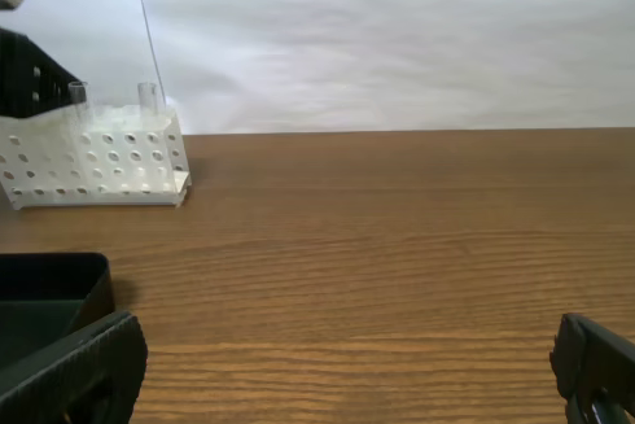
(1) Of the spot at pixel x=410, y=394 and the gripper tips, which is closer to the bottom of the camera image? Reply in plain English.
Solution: The spot at pixel x=410, y=394 is nearer the bottom of the camera image than the gripper tips.
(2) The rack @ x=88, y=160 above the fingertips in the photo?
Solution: Yes.
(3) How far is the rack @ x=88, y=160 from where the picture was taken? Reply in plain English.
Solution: The z-distance from the camera to the rack @ x=88, y=160 is 17.0 inches.
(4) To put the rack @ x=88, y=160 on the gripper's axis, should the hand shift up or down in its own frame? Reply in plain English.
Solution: In the gripper frame, pointing straight at the rack @ x=88, y=160 requires the gripper to move down.
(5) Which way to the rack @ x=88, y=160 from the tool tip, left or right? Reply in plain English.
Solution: For alignment with the rack @ x=88, y=160, the direction of travel is left.
